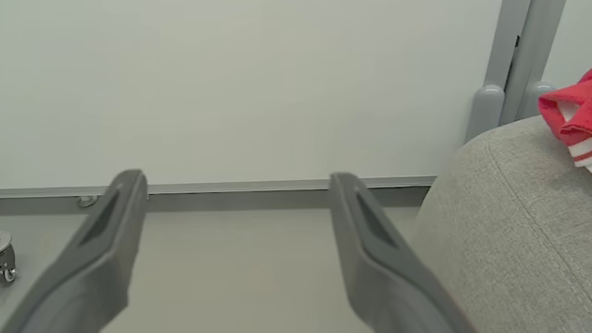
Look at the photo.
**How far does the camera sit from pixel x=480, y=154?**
About 41.3 centimeters.

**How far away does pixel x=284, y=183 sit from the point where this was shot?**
About 77.0 centimeters.

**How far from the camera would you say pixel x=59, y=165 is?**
About 72.3 centimeters.

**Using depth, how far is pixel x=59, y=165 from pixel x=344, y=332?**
About 51.5 centimeters.

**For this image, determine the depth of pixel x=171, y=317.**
About 64.4 centimeters.

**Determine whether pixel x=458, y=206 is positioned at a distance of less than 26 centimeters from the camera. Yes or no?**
No.

